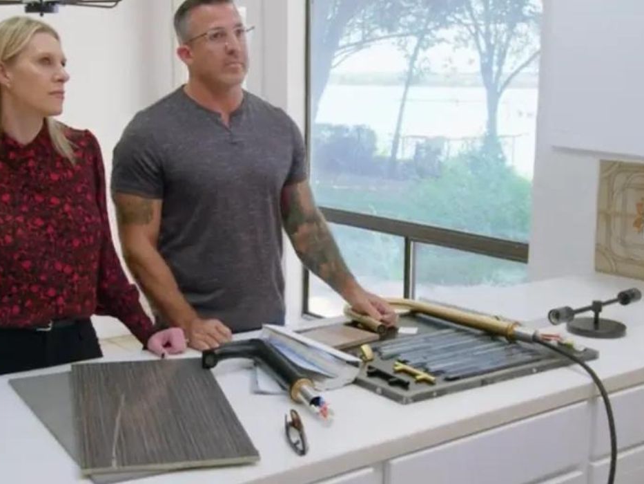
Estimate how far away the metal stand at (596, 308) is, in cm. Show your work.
Edges: (547, 320), (641, 295)
Real span across the view ≈ 21.9 cm
Span in pixels = sqrt((641 - 547)^2 + (320 - 295)^2) = 97 px
Focal length ≈ 920 px
Depth = focal length * real span / span in pixels = 920 * 21.9 / 97 = 207.7 cm
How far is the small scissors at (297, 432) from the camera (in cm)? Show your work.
Edges: (290, 409), (302, 456)
Real span across the view ≈ 7.5 cm
Span in pixels = sqrt((302 - 290)^2 + (456 - 409)^2) = 49 px
Depth = focal length * real span / span in pixels = 920 * 7.5 / 49 = 140.8 cm
